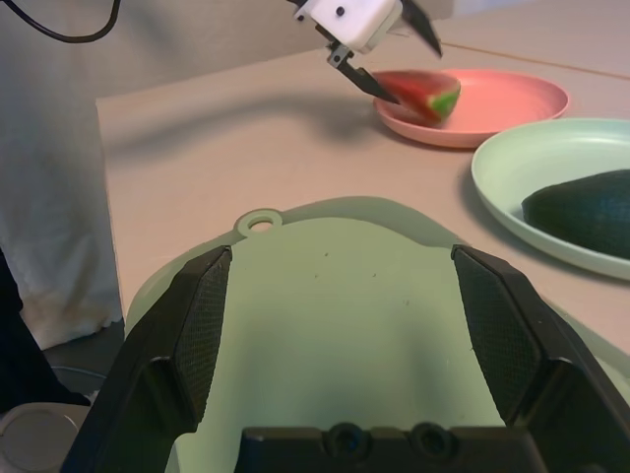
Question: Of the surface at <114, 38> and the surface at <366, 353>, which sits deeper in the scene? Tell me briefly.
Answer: Looks like the surface at <114, 38>.

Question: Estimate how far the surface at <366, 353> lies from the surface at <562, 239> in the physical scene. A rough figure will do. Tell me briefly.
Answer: Roughly 14 cm in a straight line.

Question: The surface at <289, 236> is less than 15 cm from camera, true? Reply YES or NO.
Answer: NO

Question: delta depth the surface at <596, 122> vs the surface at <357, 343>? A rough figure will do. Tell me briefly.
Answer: It's 13 cm farther away.

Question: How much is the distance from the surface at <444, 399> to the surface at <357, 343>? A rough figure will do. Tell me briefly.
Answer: About 5 cm apart.

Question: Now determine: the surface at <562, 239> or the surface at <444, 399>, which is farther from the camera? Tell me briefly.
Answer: That's the surface at <562, 239>.

